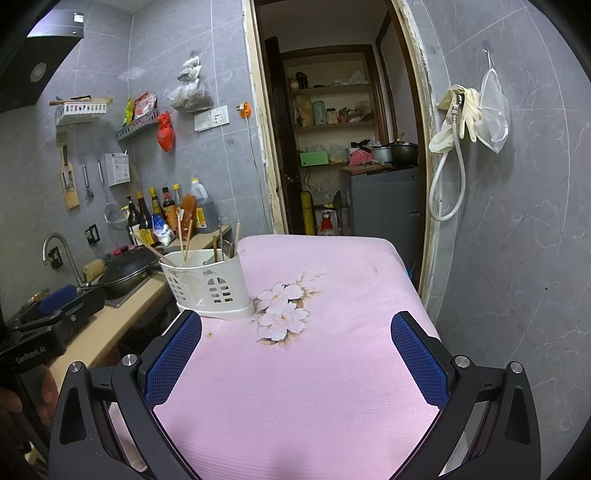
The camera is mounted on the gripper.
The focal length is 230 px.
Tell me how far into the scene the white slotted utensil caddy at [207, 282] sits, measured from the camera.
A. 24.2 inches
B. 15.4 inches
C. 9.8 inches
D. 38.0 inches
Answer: B
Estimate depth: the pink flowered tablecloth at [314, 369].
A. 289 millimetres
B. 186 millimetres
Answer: A
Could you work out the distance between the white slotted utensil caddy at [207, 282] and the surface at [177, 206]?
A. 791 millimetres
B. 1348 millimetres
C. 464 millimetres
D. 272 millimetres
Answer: A
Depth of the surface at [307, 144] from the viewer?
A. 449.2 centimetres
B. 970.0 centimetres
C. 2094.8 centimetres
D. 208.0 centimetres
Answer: D
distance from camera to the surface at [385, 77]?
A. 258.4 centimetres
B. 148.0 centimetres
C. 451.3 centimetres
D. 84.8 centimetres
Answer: B
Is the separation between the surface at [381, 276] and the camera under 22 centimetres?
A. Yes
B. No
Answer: B
